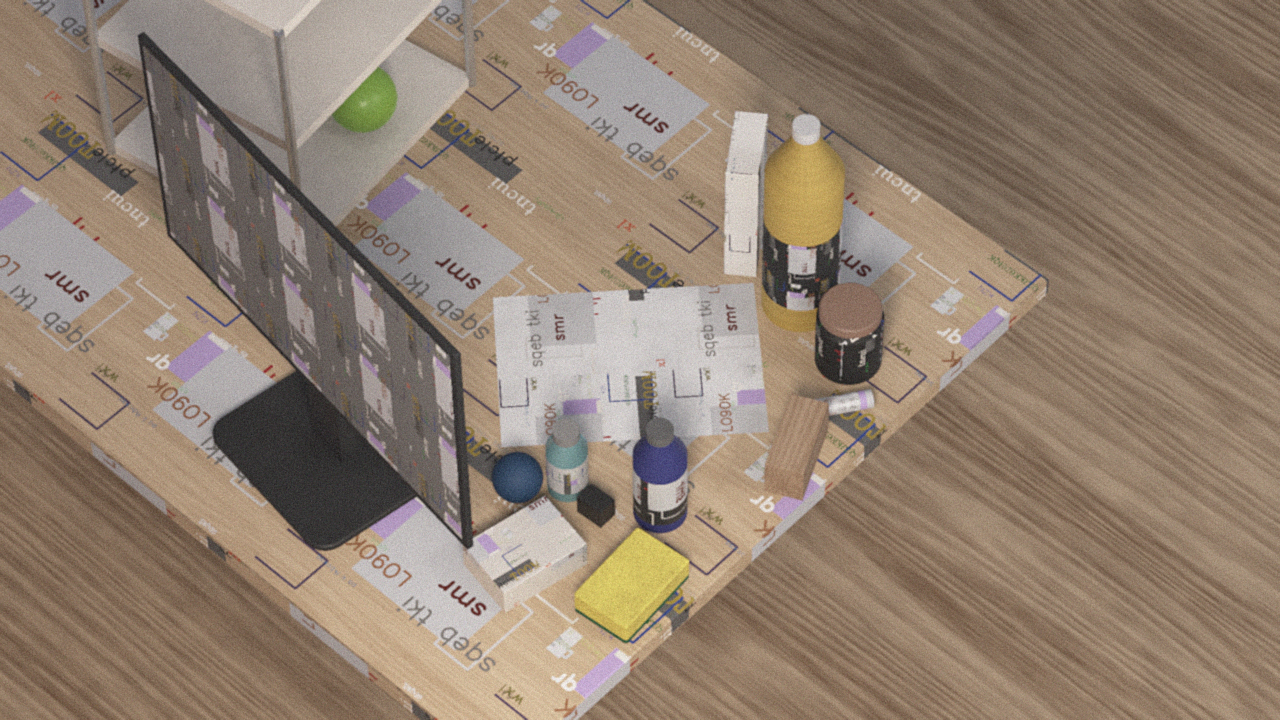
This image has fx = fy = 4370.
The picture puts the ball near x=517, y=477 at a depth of 4.75m.
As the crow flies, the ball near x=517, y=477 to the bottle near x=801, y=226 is 0.41m.
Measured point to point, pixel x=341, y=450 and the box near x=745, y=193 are 0.53m apart.
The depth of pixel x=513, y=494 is 4.76m.
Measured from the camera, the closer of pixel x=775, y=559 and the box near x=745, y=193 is the box near x=745, y=193.
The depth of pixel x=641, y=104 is 5.14m.
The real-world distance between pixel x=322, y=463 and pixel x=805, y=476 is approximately 0.53m.
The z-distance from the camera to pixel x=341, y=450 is 4.79m.
